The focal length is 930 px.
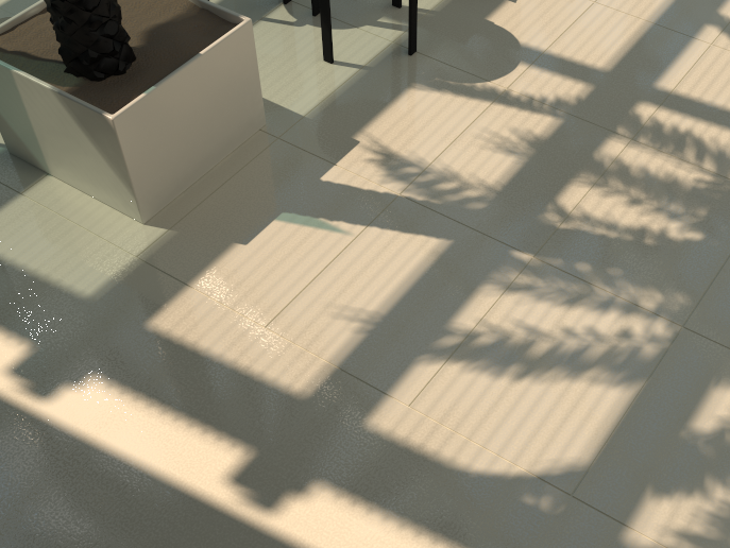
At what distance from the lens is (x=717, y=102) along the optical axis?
5.58m

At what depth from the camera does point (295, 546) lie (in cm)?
362

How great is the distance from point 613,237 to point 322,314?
1571mm

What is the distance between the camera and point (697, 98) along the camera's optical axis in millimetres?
5606

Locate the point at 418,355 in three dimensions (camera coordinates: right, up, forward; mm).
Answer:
(246, -377, 4292)

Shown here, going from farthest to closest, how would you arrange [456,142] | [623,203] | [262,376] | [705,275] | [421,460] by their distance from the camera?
[456,142]
[623,203]
[705,275]
[262,376]
[421,460]

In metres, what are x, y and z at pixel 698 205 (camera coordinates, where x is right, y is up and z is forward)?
(1.78, 0.36, 4.96)

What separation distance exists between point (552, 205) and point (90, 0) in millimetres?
2423

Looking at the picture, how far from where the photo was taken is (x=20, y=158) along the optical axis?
17.5 ft

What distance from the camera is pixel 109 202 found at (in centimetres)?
501

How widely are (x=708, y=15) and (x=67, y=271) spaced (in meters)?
4.31

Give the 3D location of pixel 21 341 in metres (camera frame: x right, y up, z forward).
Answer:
(-1.59, -0.32, 4.41)

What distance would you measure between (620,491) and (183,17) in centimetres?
327

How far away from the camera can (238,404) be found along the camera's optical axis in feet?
13.5

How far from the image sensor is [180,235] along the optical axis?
16.0ft

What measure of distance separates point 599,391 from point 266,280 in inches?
67.1

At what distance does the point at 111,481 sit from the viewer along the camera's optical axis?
3.86 metres

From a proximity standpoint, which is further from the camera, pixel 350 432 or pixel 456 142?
pixel 456 142

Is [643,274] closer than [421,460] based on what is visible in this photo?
No

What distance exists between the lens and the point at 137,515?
3.74 metres

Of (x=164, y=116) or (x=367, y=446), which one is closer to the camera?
(x=367, y=446)

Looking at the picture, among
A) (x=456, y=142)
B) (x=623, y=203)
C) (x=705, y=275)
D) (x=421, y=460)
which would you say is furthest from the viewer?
(x=456, y=142)

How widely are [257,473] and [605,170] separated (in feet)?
8.57
